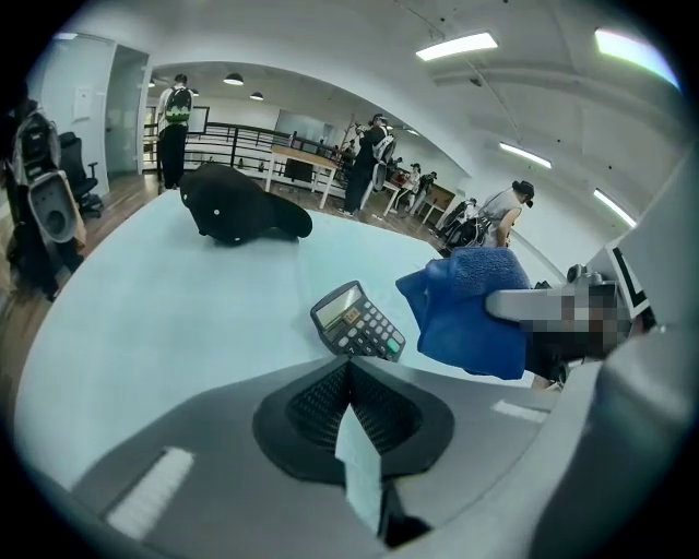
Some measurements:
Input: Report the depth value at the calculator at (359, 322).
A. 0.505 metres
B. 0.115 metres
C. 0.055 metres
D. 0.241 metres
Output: D
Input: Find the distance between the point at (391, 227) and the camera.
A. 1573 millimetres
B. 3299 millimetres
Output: B
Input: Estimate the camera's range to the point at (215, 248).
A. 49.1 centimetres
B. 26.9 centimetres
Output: B
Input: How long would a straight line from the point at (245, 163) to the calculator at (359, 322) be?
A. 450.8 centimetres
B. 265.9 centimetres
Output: A
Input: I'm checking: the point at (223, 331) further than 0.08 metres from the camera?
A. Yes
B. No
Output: A
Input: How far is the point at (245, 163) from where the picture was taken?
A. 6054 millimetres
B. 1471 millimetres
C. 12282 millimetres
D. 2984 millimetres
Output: D
